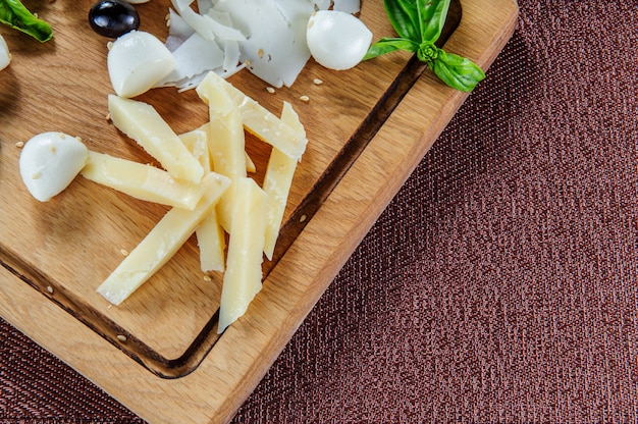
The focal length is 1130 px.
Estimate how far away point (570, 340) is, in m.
0.50
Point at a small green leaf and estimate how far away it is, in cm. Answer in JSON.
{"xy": [389, 47], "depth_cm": 48.2}
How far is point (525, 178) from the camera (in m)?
0.52
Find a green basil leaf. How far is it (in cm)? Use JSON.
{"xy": [457, 71], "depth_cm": 48.1}
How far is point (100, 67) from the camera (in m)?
0.48
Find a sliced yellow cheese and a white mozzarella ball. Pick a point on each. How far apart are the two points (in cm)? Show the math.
Sliced yellow cheese: pixel (224, 142), depth ≈ 45.5 cm
White mozzarella ball: pixel (51, 163), depth ≈ 45.1 cm
Gap in the image plane ≈ 7.0 cm
Depth gap = 45.5 - 45.1 = 0.4 cm
Distance = sqrt(gap in the image plane^2 + depth gap^2) = sqrt(7.0^2 + 0.4^2) = 7.0 cm
